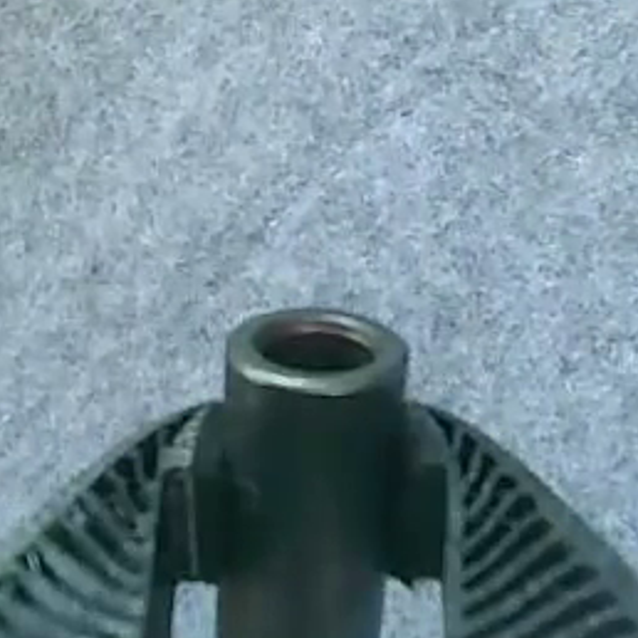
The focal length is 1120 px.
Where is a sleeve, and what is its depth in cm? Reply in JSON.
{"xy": [302, 560], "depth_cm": 11.8}
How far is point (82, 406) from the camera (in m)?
0.213
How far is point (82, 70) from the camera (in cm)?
24.0
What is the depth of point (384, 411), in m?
0.117
